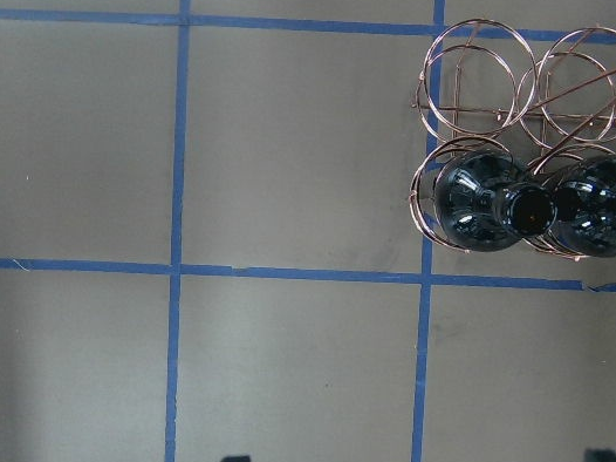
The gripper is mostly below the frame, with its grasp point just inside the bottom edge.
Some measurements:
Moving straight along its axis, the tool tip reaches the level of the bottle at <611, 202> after 19.6 cm.
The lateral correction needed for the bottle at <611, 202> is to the right.
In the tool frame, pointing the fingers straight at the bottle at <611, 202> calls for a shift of 13.9 cm right and 7.6 cm up.
